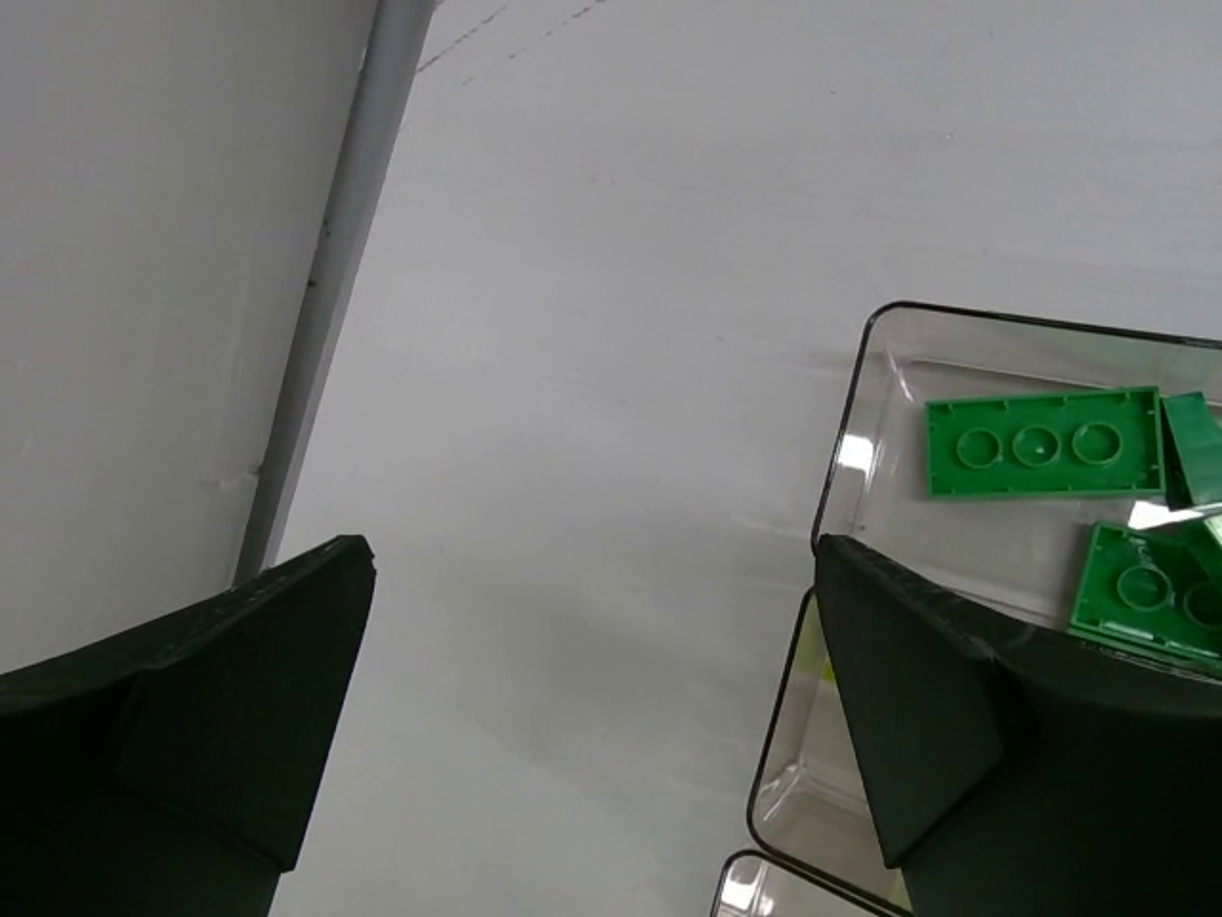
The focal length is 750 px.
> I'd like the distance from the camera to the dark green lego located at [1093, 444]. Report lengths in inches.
8.7 inches from the camera.
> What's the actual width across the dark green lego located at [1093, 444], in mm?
That'd be about 30 millimetres.
